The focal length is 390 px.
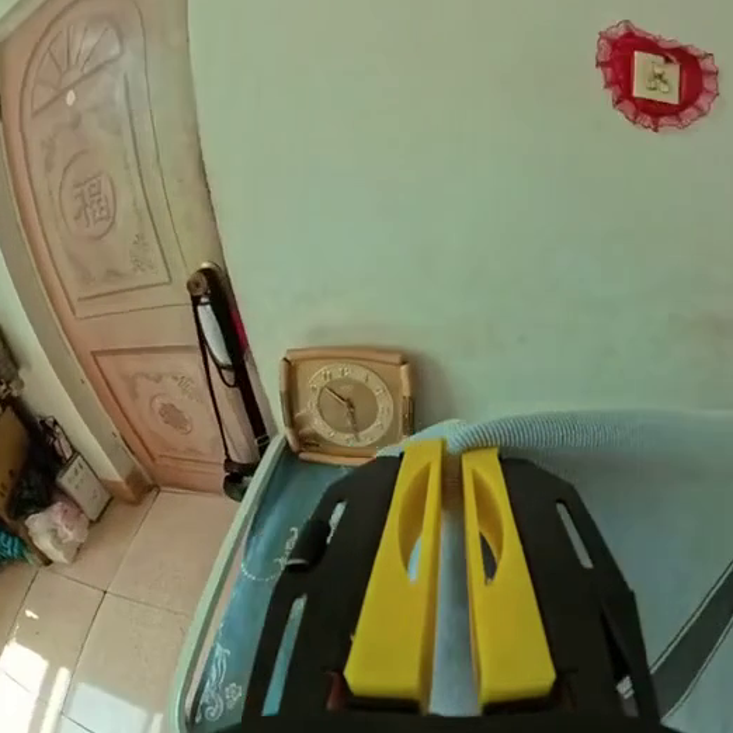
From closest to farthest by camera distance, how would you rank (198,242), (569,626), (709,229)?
(569,626) → (709,229) → (198,242)

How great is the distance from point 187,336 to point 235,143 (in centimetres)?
66.7

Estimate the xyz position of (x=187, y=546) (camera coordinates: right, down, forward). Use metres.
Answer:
(-0.862, 0.770, 1.621)

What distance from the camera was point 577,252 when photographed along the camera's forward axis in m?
0.855

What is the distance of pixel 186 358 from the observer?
1.413m

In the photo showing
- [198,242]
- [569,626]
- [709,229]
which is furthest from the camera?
[198,242]

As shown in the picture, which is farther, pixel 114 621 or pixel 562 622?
pixel 114 621

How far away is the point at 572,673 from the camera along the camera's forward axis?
0.152ft

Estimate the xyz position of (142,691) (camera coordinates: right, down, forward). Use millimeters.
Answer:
(-983, 1175, 1094)

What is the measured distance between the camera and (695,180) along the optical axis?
674mm

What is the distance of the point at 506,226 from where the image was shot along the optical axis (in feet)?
2.897

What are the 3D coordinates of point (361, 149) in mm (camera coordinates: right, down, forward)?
(-30, -511, 884)

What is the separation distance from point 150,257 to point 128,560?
4.529 ft

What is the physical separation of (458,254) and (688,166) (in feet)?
1.980

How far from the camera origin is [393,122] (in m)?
0.835

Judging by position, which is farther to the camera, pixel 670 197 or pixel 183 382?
pixel 183 382

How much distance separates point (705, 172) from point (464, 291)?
67.8 cm

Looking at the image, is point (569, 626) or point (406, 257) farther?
point (406, 257)

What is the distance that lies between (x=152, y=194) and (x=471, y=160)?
91.5cm

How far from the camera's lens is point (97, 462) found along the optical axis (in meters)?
1.805

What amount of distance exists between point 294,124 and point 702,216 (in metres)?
0.989

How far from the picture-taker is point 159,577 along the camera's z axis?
4.952 ft

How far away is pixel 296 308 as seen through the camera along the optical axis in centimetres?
114.0
